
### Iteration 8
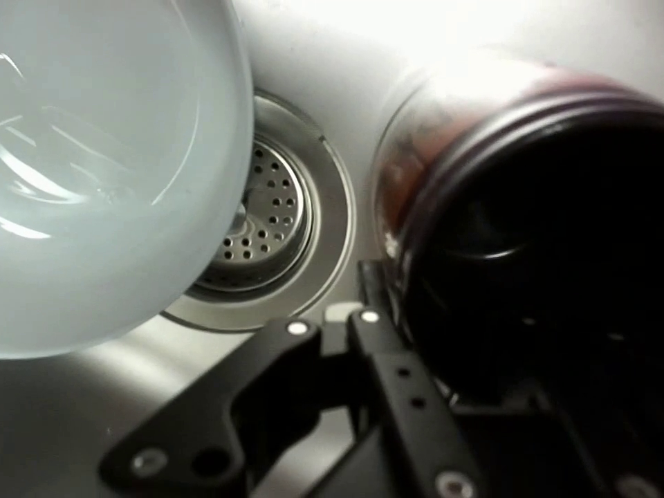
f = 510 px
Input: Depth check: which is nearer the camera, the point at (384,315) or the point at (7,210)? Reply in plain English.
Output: The point at (384,315) is closer.
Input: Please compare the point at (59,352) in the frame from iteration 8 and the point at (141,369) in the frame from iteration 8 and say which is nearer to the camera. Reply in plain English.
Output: The point at (59,352) in the frame from iteration 8, it seems.
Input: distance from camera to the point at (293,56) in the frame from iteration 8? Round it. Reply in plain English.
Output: The depth is 8 inches.

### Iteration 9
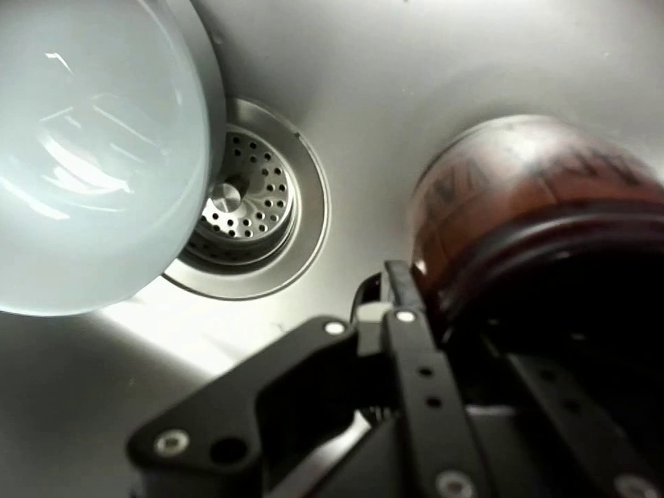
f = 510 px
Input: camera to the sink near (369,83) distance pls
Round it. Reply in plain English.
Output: Its depth is about 10 inches.
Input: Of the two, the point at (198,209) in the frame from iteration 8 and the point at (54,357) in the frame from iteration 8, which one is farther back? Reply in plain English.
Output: The point at (54,357) in the frame from iteration 8 is further away.
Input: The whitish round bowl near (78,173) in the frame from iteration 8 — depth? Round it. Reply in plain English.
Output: Depth: 9 inches.
